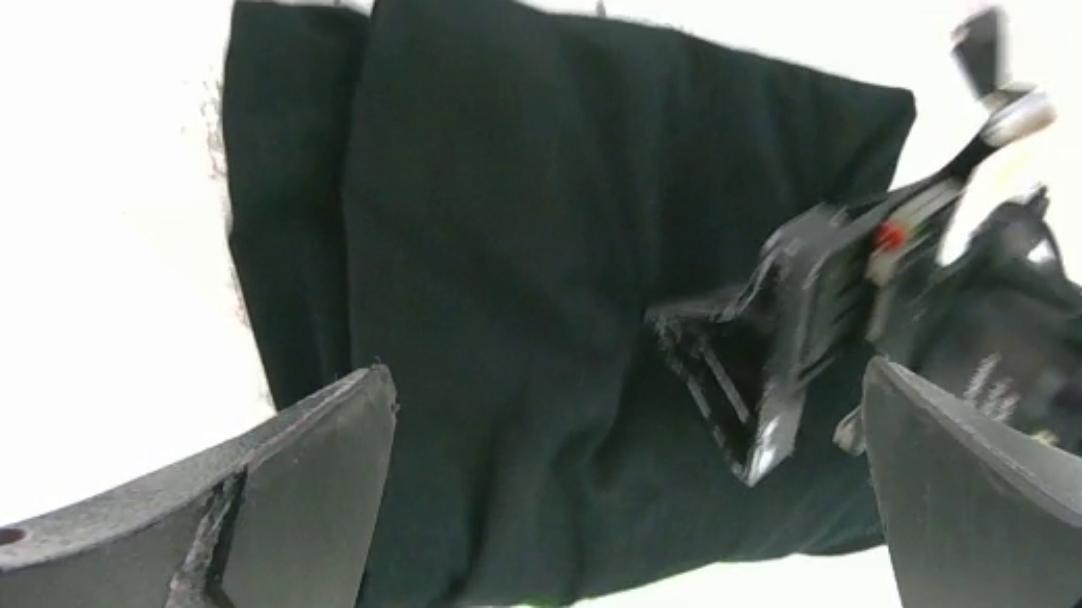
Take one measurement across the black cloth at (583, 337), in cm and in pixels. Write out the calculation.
Real size ≈ 22.3 cm
Opposite edges: (561, 16), (601, 591)
Apparent size = sqrt((601 - 561)^2 + (591 - 16)^2) = 576 px
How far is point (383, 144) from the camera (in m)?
0.276
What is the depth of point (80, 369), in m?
0.249
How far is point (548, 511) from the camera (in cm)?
29.2
